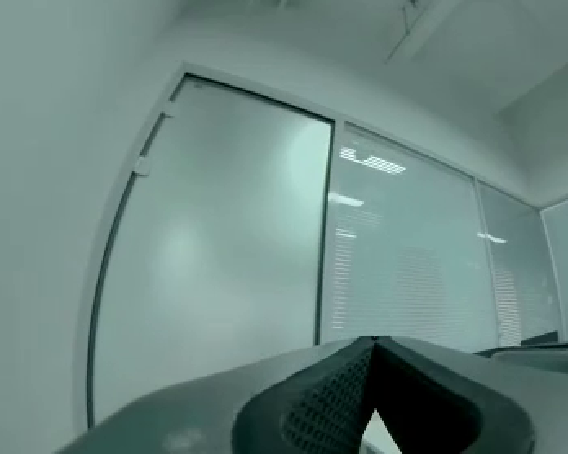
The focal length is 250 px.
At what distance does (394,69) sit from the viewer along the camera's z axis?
5.789ft

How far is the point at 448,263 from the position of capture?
1.29 metres

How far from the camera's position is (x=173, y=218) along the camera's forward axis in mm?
1081

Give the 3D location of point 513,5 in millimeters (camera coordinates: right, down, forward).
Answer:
(1840, -2056, 1079)

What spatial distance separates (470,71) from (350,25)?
56.09 inches

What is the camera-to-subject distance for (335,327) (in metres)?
1.05

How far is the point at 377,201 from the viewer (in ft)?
4.29

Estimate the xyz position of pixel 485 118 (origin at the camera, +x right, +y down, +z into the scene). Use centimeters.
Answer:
(216.9, -126.0, 199.0)

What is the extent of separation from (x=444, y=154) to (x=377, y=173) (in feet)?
2.48

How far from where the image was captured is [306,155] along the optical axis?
1311mm

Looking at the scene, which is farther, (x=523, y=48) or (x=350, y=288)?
(x=523, y=48)

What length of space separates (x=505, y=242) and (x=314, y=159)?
169.8 centimetres

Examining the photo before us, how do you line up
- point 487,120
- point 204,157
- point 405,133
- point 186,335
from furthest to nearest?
point 487,120
point 405,133
point 204,157
point 186,335

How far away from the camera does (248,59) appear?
1.40 m

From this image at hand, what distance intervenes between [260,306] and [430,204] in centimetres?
119.1

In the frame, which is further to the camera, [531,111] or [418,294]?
[531,111]

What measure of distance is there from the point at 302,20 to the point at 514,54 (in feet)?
7.32

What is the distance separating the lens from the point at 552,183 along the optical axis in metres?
1.60

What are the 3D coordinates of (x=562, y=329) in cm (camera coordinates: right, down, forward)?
(259.9, 110.0, 131.8)

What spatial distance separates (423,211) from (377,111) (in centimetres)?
77.6

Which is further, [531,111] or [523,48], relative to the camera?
[531,111]

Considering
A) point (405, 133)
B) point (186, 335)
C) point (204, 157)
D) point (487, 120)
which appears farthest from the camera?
point (487, 120)

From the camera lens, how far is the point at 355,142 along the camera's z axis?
1398 millimetres
